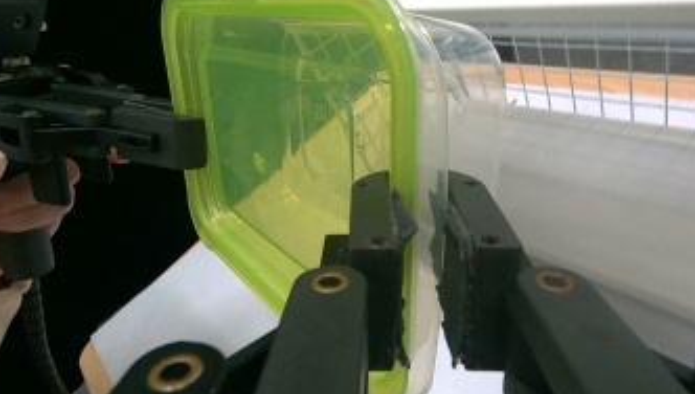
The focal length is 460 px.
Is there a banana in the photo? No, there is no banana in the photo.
In this image, is the spot at pixel (327, 147) over 280 millimetres away from the camera? (yes/no) No
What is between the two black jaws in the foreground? The edge of a clear plastic item with a green rim is between the jaws.
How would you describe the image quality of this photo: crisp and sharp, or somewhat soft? Somewhat soft
So how much further back is the spot at pixel (26, 221) than the spot at pixel (438, 97), then (mm)? Digits only. 163
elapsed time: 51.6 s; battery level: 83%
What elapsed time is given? 51.6 s
Assess if the spot at pixel (15, 269) is at a larger distance from the camera than the container at (298, 112). (yes/no) Yes
